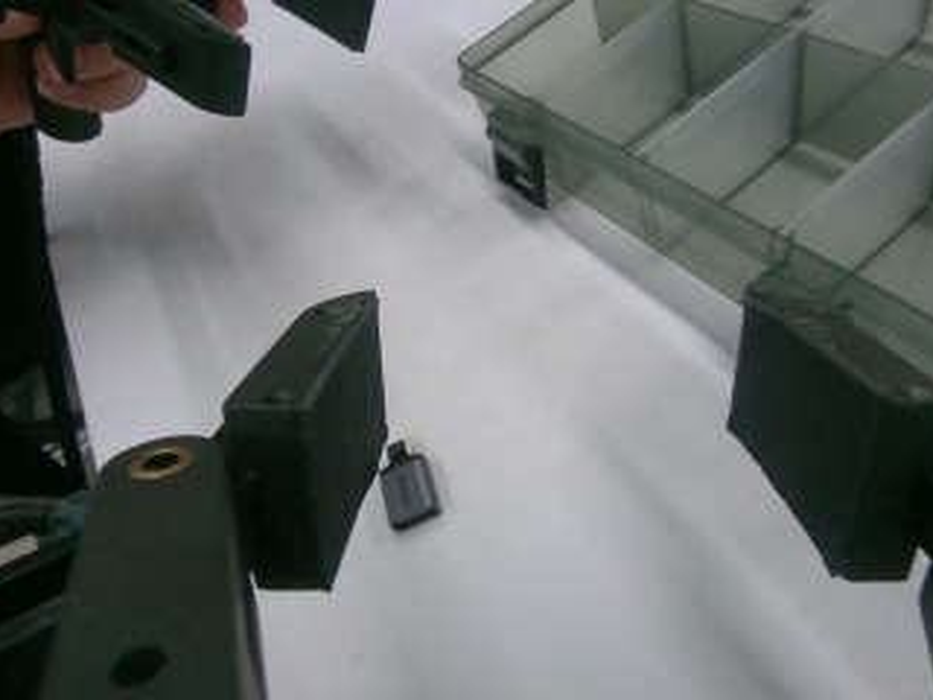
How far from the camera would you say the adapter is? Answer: 17.8 cm
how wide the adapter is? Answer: 1.5 cm
